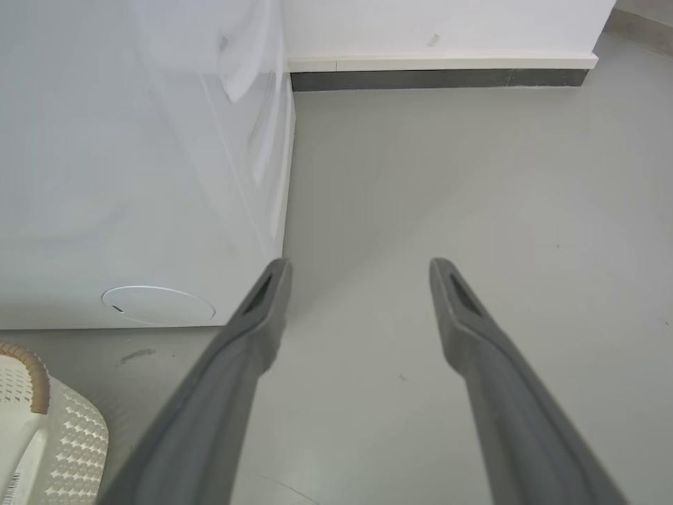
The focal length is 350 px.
- So how far away from us is the dark skirting at 440,78 in this picture? A rough figure will do.
- 0.78m
- Quick one: depth of the spot at 175,300? A rough figure will do.
- 0.38m
- Guess how far the spot at 491,205 is from the lens. A rough figure will do.
- 0.58m
- Which one is more distant from the lens: the spot at 336,106 or the spot at 355,287?
- The spot at 336,106
- I want to know how far the spot at 514,138 is from the camera. A rough figure will do.
- 0.68m
